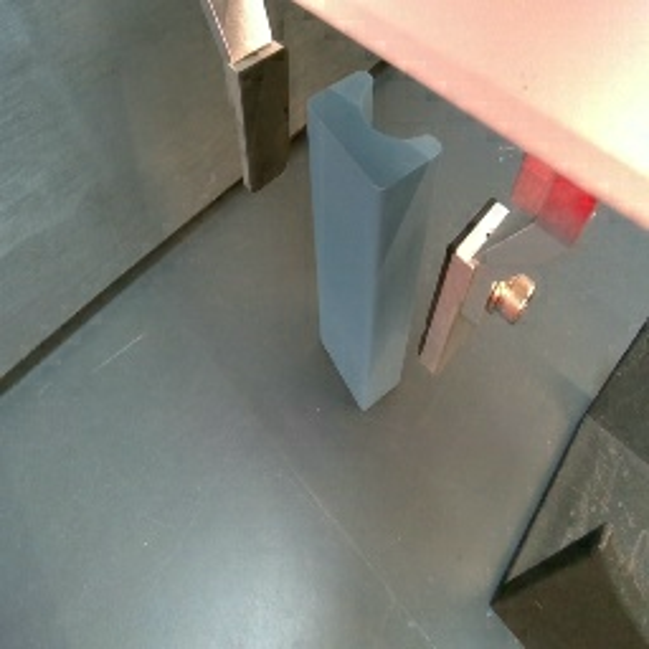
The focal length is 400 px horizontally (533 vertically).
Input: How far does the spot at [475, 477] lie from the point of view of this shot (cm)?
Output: 17.0 cm, roughly.
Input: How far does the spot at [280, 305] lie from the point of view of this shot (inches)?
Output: Its depth is about 8.4 in.
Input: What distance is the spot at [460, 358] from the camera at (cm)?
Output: Estimated at 19.5 cm.
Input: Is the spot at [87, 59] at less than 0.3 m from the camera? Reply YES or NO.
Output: YES
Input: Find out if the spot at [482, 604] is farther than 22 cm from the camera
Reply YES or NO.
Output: NO
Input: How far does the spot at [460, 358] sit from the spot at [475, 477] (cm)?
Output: 4.5 cm
